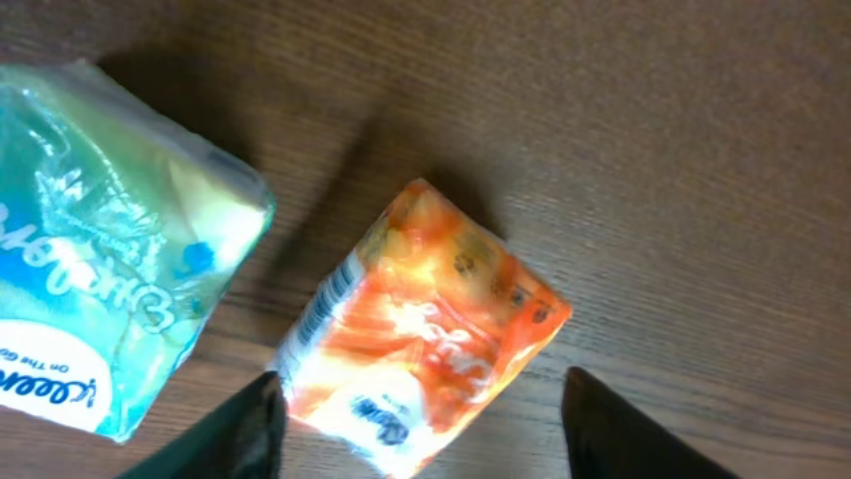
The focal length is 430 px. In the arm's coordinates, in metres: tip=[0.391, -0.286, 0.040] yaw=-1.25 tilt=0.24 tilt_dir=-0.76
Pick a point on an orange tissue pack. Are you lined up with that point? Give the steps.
Orange tissue pack: at (423, 326)
Spot straight below the gripper: (408, 349)
Gap right in the image ≈ 0.004 m
Gap up in the image ≈ 0.006 m
Image right, in the arm's axes = (cos(yaw), sin(yaw)) = (cos(-1.25), sin(-1.25)) = (0.315, -0.949)
Image up, in the arm's axes = (-sin(yaw), cos(yaw)) = (0.949, 0.315)
Move = gap right · image right + gap up · image up = 0.004 · (0.315, -0.949) + 0.006 · (0.949, 0.315) = (0.007, -0.002) m
Target = tip + move = (0.391, -0.286) + (0.007, -0.002) = (0.398, -0.288) m
Distance to move = √(0.007² + (-0.002)²) = 0.007 m
Lined up (within 0.02 m)? 0.007 < 0.02, so yes
